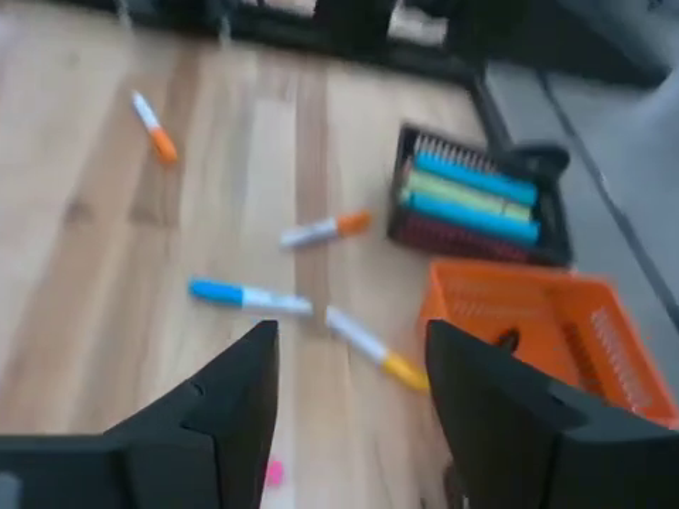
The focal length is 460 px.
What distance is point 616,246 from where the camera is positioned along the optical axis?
6.285ft

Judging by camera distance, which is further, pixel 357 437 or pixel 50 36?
pixel 50 36

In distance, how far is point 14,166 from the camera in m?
0.34

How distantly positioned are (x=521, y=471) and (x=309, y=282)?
28.7 centimetres

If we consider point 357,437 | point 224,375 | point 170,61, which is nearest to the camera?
point 224,375

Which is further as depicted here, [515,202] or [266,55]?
[266,55]

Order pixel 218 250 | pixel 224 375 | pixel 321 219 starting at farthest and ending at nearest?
pixel 321 219 > pixel 218 250 > pixel 224 375

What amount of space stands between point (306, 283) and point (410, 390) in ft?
0.35

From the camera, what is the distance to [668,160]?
2.48 m

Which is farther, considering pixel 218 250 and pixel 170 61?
pixel 170 61

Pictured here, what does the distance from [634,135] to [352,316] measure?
279.7cm

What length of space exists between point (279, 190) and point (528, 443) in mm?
353

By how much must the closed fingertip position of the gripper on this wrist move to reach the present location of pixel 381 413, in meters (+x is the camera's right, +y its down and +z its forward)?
(0.024, 0.086, 0.195)

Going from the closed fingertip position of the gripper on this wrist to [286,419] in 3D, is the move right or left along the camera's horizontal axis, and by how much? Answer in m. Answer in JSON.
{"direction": "left", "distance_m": 0.036}

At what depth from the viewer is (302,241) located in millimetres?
368

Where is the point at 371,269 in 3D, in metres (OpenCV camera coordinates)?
(0.025, 0.012, 0.376)

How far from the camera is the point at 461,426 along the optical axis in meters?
0.09

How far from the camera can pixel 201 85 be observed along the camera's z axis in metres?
0.46

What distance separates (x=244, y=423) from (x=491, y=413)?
0.04 meters

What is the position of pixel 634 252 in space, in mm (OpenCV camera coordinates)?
(1185, -8, 1925)

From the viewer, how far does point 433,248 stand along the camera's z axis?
1.290 ft

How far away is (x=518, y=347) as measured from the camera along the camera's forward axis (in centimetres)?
36.6

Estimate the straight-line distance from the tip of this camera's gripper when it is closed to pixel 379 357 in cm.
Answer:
22.5

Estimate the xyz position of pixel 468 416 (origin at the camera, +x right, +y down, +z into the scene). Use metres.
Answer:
(0.023, 0.029, 0.085)

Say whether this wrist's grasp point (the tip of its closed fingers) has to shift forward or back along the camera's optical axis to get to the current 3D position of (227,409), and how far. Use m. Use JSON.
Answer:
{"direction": "back", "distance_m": 0.046}

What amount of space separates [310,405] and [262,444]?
0.22m

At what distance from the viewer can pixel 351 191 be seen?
424mm
